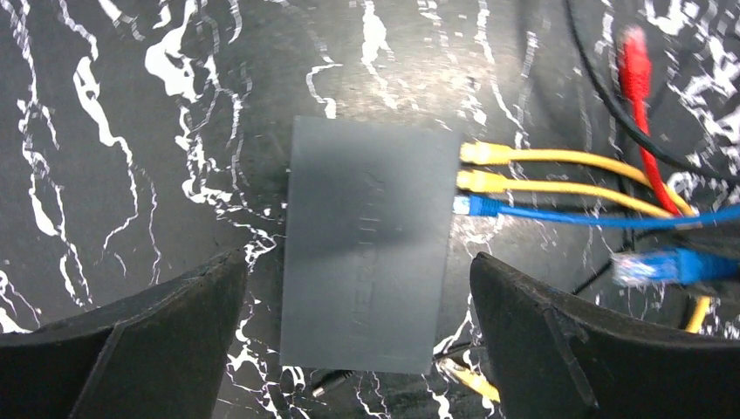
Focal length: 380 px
Prompt: Would the gripper have to move left or right to meet the yellow plug at (479, 153)?
Response: right

Prompt: From the tips of the fingers, how far forward along the approach axis is the yellow plug at (479, 153)? (in cm) Leave out the unit.
Response: 9.3

